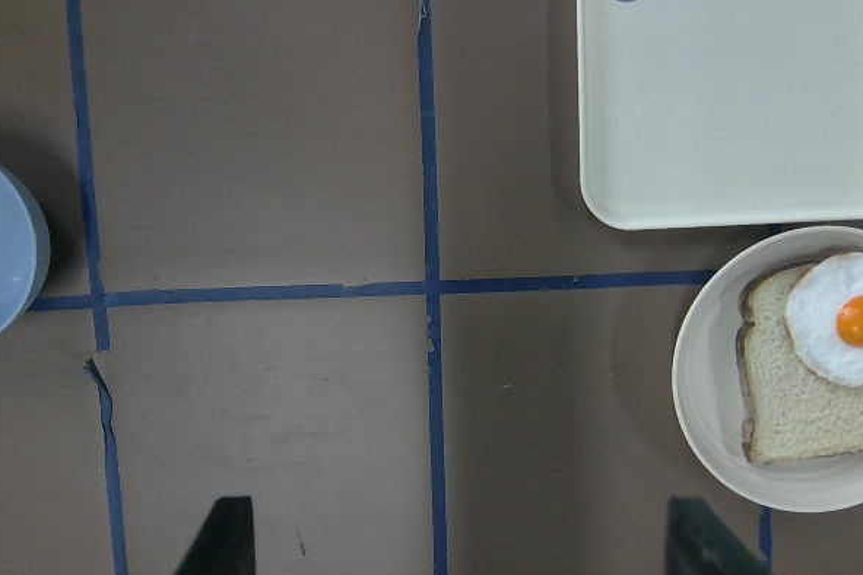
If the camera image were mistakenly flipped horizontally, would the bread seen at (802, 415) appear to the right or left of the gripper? Left.
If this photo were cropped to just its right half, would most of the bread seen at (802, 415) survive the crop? Yes.
